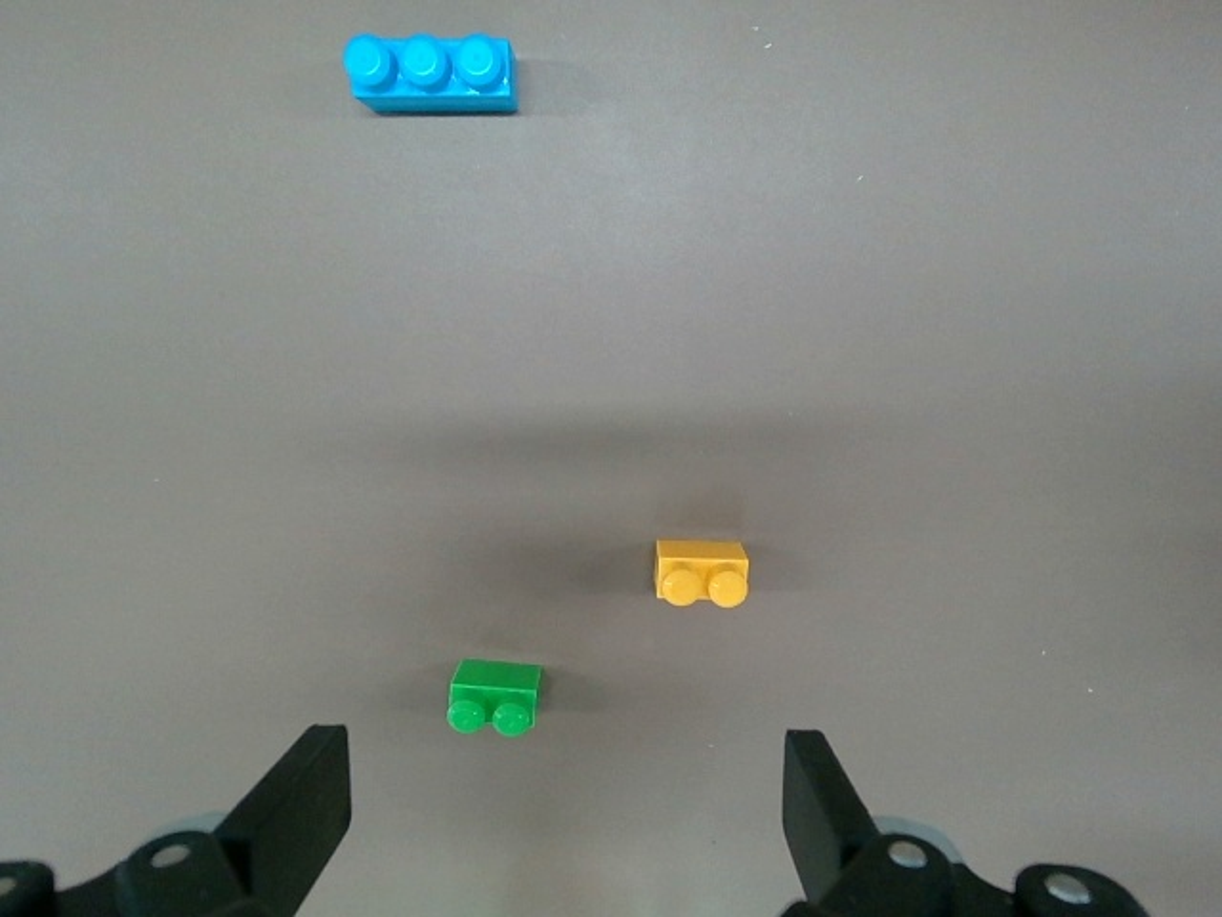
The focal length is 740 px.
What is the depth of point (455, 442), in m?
0.526
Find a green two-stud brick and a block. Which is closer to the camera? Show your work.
Green two-stud brick: at (489, 692), depth ≈ 53.4 cm
Block: at (422, 75), depth ≈ 42.9 cm
Depths: 42.9 < 53.4
Answer: block
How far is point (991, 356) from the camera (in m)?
0.513
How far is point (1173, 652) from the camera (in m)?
0.570
